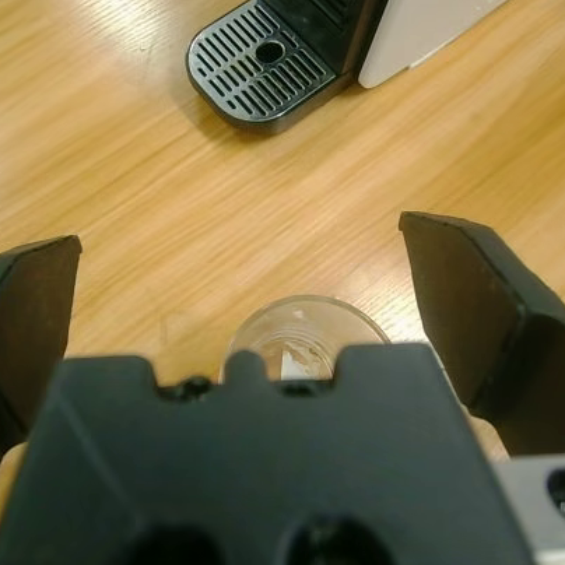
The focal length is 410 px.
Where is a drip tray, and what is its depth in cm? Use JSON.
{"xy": [255, 69], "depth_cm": 26.7}
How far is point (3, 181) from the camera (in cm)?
27.2
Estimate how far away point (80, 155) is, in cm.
27.7
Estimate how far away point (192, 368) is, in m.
0.24
